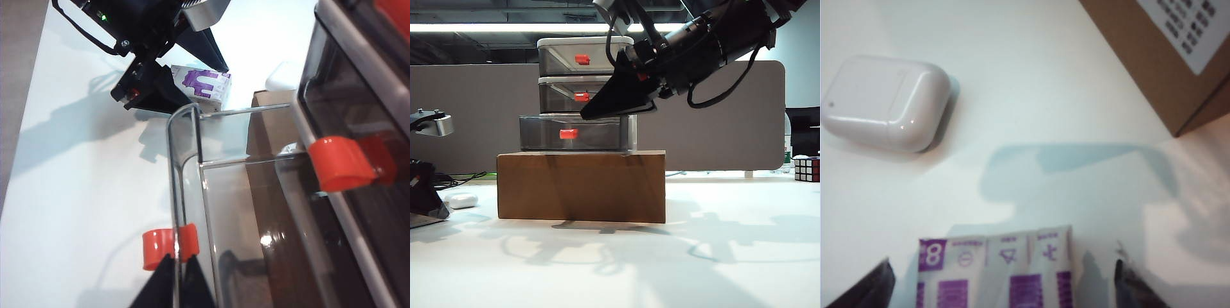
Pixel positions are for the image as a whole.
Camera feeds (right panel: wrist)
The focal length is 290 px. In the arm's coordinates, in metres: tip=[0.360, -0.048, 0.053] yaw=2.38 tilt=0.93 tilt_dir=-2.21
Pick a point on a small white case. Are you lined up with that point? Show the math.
Small white case: pixel (884, 102)
Where the gripper would land if it went straight down: (1002, 271)
Gap right in the picture ≈ -0.054 m
Gap up in the picture ≈ 0.065 m
Picture right, in the arm's axes = (cos(yaw), sin(yaw)) = (cos(2.38), sin(2.38)) = (-0.724, 0.690)
Picture up, in the arm's axes = (-sin(yaw), cos(yaw)) = (-0.690, -0.724)
Move = gap right * picture right + gap up * picture up = -0.054 * (-0.724, 0.690) + 0.065 * (-0.690, -0.724) = (-0.006, -0.084) m
New position = tip + move = (0.360, -0.048) + (-0.006, -0.084) = (0.354, -0.132) m
Distance to move = sqrt((-0.006)^2 + (-0.084)^2) = 0.084 m
Lined up (within 0.02 m)? 0.084 >= 0.02, so no
